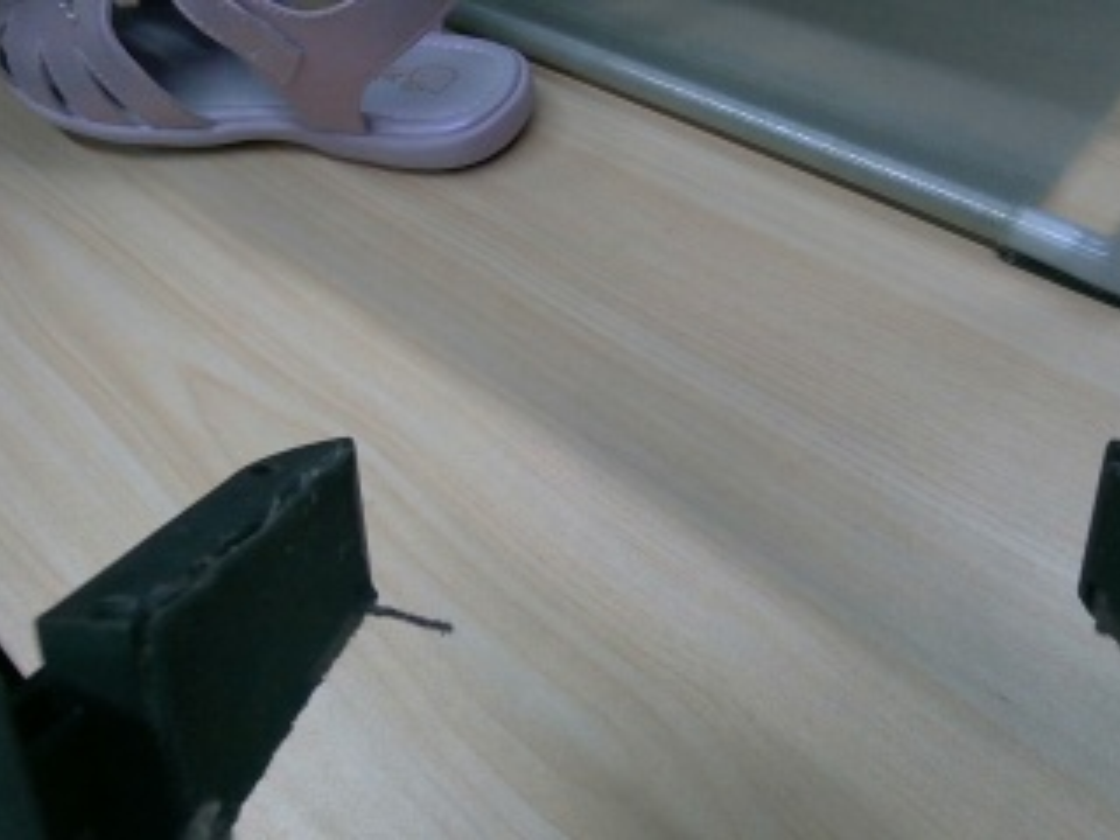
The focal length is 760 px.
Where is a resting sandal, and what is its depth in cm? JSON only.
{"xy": [341, 78], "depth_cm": 20.3}
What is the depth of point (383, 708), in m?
0.144
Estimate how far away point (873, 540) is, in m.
0.156
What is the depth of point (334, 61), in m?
0.197
